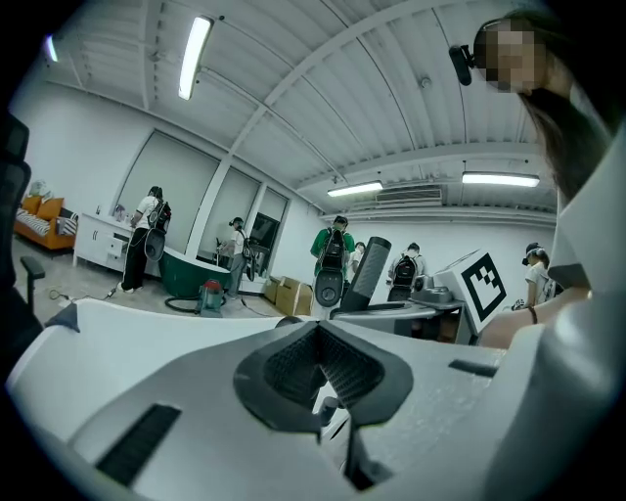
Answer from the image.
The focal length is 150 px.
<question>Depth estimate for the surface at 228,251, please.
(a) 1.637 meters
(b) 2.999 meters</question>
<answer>b</answer>
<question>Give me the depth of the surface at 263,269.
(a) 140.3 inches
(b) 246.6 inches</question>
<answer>a</answer>
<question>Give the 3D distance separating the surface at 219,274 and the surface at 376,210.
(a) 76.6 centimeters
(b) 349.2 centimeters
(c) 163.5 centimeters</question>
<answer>b</answer>
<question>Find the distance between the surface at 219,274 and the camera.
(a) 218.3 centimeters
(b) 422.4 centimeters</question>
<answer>a</answer>
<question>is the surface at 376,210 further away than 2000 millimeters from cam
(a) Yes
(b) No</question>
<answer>a</answer>
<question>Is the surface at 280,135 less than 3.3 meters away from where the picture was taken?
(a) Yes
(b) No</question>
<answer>a</answer>
